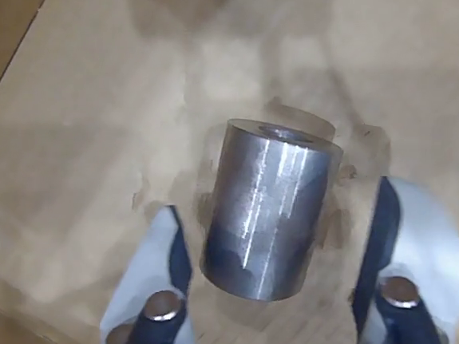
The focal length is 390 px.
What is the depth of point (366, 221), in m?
0.152
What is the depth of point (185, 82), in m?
0.134
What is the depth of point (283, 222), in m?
0.106
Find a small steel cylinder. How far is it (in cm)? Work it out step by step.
Position in the image: (271, 207)
Opposite edges: (213, 189), (321, 217)
Apparent size = sqrt((321 - 213)**2 + (217 - 189)**2) = 112 px
Physical size ~ 3.1 cm
Distance = focal length * physical size / apparent size = 390 * 3.1 / 112 = 10.8 cm
